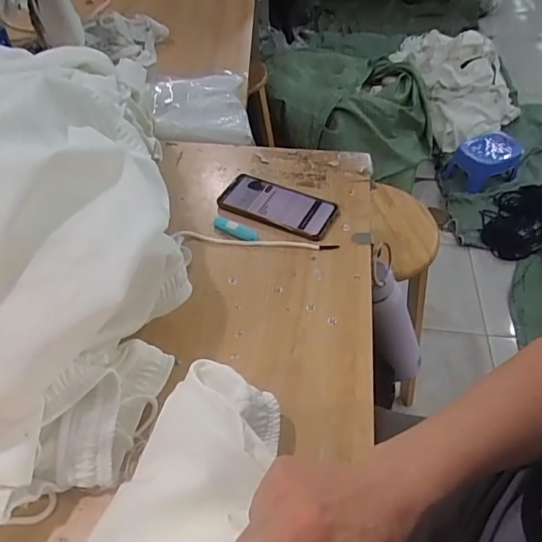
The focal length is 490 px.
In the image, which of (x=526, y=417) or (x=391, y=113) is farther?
(x=391, y=113)

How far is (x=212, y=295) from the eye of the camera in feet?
2.00

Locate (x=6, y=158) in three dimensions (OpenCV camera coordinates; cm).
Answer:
(-21.9, -9.3, 40.8)

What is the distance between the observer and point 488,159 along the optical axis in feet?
6.21

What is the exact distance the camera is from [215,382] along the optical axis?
1.462 feet

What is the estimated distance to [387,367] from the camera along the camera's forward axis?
797mm

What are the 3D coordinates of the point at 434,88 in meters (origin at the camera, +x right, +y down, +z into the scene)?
(0.643, -0.718, 1.945)

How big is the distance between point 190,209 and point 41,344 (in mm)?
358

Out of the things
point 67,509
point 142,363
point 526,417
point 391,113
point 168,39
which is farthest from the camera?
point 391,113

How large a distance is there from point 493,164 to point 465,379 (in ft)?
3.04

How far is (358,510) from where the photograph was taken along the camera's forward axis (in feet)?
0.88

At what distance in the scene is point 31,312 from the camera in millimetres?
382

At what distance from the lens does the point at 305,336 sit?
56.9 cm

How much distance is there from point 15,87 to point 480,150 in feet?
5.92

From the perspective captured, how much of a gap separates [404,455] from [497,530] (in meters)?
0.12

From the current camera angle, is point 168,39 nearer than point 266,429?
No

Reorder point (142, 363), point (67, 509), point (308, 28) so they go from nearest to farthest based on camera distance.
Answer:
1. point (67, 509)
2. point (142, 363)
3. point (308, 28)

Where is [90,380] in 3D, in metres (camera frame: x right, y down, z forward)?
(-0.159, 0.096, 0.436)

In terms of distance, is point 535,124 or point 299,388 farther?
point 535,124

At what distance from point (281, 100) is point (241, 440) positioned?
1.42 metres

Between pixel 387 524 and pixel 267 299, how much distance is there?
1.181 feet

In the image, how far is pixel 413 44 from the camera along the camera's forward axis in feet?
8.05

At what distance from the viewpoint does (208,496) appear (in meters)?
0.39
